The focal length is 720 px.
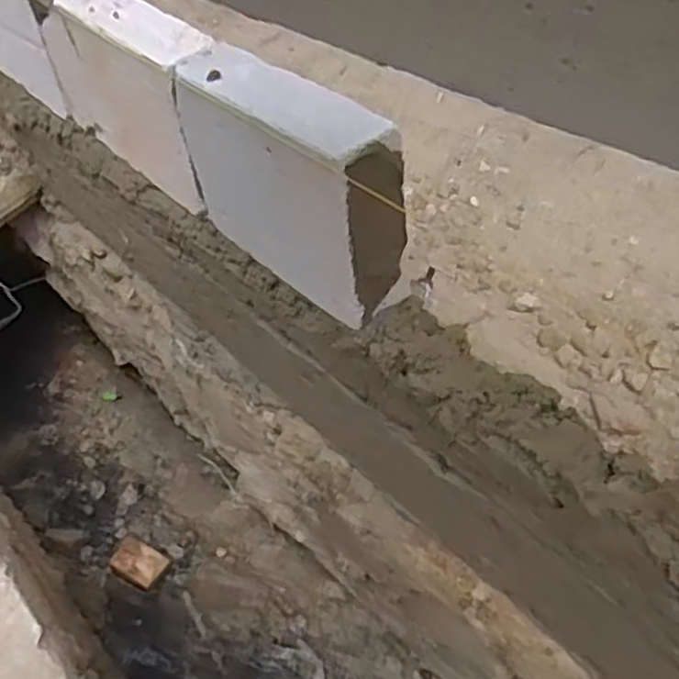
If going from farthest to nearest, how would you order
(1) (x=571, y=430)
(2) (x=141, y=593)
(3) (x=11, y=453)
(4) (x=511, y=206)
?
(3) (x=11, y=453) > (2) (x=141, y=593) > (4) (x=511, y=206) > (1) (x=571, y=430)

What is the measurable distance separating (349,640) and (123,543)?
443 mm

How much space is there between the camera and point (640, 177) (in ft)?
2.77

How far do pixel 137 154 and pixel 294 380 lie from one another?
1.178 feet

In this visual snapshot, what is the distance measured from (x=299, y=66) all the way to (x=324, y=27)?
0.75 m

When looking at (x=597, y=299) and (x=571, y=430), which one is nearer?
(x=571, y=430)

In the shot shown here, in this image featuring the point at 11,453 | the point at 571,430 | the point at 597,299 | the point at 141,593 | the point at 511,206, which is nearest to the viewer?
the point at 571,430

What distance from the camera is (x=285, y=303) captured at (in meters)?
0.79

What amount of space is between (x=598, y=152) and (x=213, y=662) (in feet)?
3.14

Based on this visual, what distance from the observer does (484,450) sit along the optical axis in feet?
2.02

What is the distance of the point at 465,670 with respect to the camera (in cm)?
82.1

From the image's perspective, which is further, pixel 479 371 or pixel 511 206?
pixel 511 206

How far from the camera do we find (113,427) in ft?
5.01

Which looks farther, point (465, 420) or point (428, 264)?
point (428, 264)

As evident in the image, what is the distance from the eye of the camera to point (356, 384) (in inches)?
28.82

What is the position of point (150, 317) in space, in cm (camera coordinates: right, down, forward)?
(-30.4, -3.5, 115.9)

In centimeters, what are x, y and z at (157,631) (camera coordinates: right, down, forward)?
(-30.6, 49.1, 121.6)

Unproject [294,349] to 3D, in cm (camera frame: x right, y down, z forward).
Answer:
(-5.1, 1.1, 81.9)

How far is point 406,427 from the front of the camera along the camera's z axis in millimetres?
705

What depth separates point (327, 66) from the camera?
1.14 m

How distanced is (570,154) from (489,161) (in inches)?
3.85

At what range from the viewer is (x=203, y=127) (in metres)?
0.74

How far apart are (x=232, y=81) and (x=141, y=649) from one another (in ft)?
3.07
